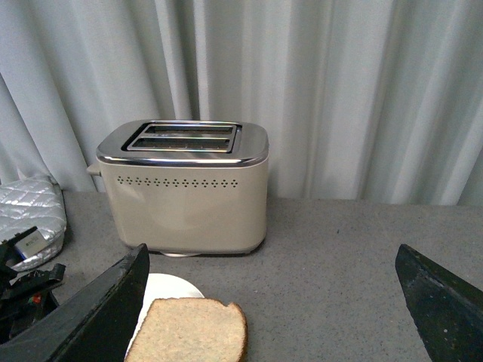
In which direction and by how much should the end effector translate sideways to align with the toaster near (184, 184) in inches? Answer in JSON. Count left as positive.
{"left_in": 3.4}
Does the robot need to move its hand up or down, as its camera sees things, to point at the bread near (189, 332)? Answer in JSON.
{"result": "down"}
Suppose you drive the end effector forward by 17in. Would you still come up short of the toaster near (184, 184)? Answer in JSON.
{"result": false}
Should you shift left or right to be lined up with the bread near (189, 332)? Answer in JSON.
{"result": "left"}
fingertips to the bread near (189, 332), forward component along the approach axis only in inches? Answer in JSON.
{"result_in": 5.5}
